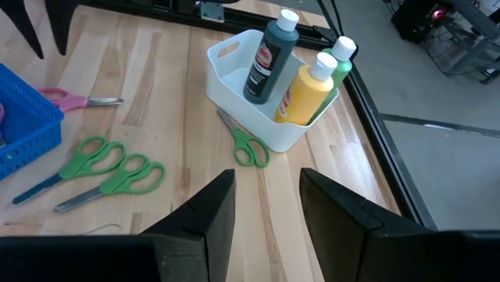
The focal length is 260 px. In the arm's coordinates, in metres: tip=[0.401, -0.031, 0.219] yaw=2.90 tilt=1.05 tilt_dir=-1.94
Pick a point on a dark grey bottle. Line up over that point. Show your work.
Dark grey bottle: at (266, 53)
Spot straight below the gripper: below the image
Gap right in the image ~ 0.043 m
Gap up in the image ~ 0.284 m
Image right, in the arm's axes = (cos(yaw), sin(yaw)) = (cos(2.90), sin(2.90)) = (-0.971, 0.239)
Image up, in the arm's axes = (-sin(yaw), cos(yaw)) = (-0.239, -0.971)
Move = gap right * image right + gap up * image up = 0.043 * (-0.971, 0.239) + 0.284 * (-0.239, -0.971) = (-0.110, -0.265) m
Goal = tip + move = (0.401, -0.031) + (-0.110, -0.265) = (0.291, -0.296) m
Length of the move = sqrt((-0.110)**2 + (-0.265)**2) = 0.287 m
Lined up before the move (within 0.02 m)? 0.287 >= 0.02, so no
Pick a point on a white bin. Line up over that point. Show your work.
White bin: at (233, 74)
Spot straight below the gripper: below the image
Gap right in the image ~ 0.009 m
Gap up in the image ~ 0.350 m
Image right, in the arm's axes = (cos(yaw), sin(yaw)) = (cos(2.90), sin(2.90)) = (-0.971, 0.239)
Image up, in the arm's axes = (-sin(yaw), cos(yaw)) = (-0.239, -0.971)
Move = gap right * image right + gap up * image up = 0.009 * (-0.971, 0.239) + 0.350 * (-0.239, -0.971) = (-0.092, -0.338) m
Goal = tip + move = (0.401, -0.031) + (-0.092, -0.338) = (0.309, -0.369) m
Length of the move = sqrt((-0.092)**2 + (-0.338)**2) = 0.350 m
Lined up before the move (within 0.02 m)? 0.350 >= 0.02, so no
